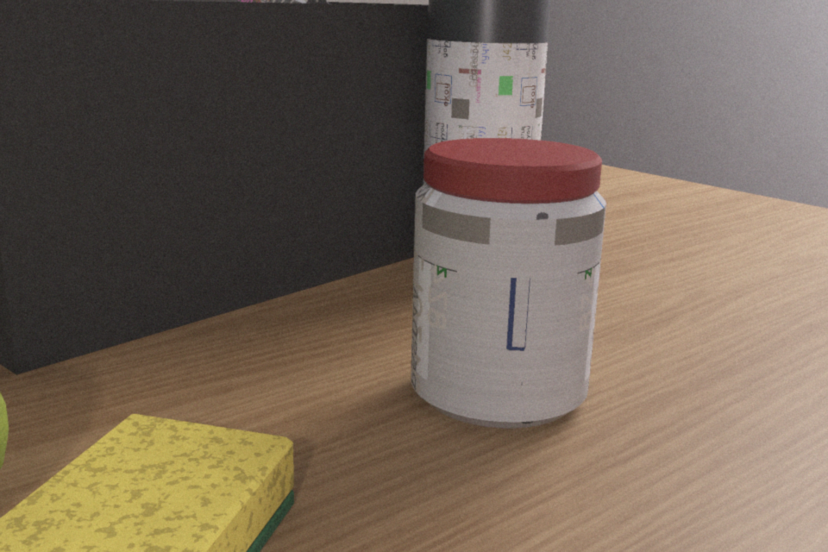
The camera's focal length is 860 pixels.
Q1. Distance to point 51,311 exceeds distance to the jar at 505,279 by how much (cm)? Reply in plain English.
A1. It's 7.1 cm farther away.

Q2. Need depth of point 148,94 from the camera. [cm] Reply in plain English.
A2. 42.5 cm from the camera.

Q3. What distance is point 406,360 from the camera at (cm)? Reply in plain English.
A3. That's 43.4 cm.

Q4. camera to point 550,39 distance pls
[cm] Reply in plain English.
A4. 494.5 cm.

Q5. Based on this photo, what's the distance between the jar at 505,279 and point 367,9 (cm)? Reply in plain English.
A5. Best guess: 25.2 cm.

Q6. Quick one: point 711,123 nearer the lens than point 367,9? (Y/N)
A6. N

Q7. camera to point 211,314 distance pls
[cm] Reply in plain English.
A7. Around 48.5 cm.

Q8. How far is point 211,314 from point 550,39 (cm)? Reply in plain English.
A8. Approximately 475.6 cm.

